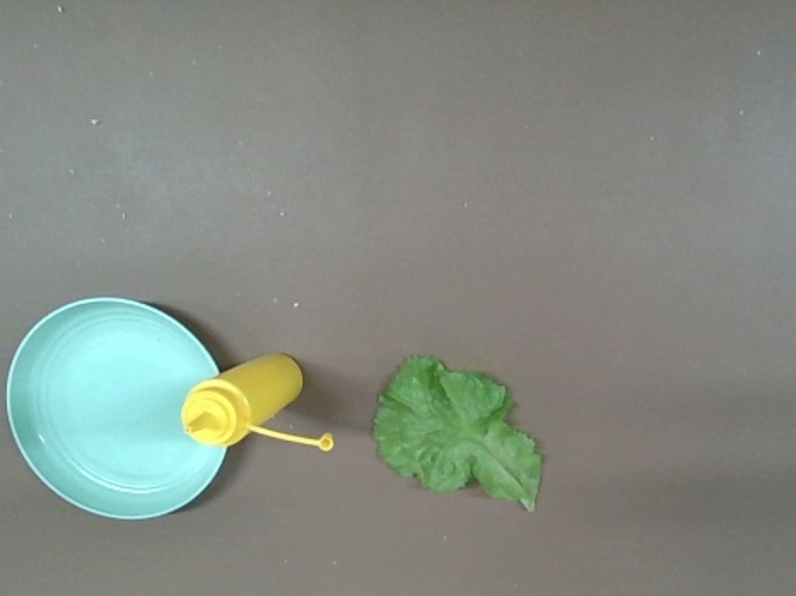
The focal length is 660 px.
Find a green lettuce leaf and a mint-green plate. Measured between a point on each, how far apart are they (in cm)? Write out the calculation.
Green lettuce leaf: at (444, 436), depth: about 57.6 cm
Mint-green plate: at (103, 376), depth: about 58.6 cm
Gap across the image: about 30.9 cm
Depth gap = 58.6 - 57.6 = 1.0 cm
Distance = sqrt(gap across the image^2 + depth gap^2) = sqrt(30.9^2 + 1.0^2) = 30.9 cm
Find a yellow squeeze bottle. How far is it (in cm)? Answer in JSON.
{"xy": [229, 407], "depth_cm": 43.8}
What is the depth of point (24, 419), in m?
0.582
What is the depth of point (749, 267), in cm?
55.0
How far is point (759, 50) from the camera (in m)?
0.517
